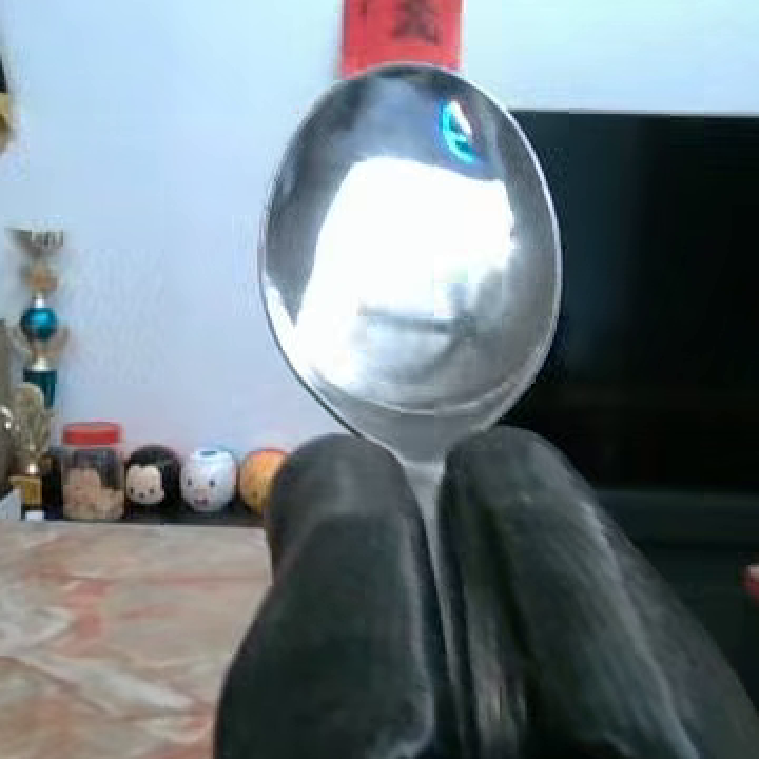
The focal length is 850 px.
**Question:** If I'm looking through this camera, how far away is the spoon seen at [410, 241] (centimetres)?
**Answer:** 11 centimeters

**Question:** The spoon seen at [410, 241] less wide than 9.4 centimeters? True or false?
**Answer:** true

